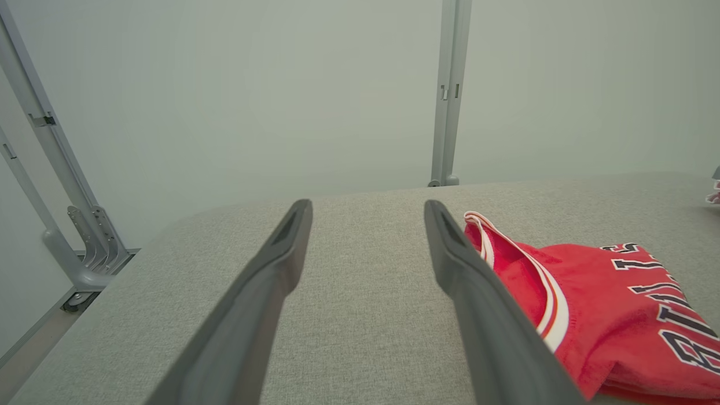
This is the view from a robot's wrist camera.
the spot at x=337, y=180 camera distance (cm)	82
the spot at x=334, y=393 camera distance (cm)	22
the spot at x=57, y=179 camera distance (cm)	76
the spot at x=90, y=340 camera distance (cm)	28
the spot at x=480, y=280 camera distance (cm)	7
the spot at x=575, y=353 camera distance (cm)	20
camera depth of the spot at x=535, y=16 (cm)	65
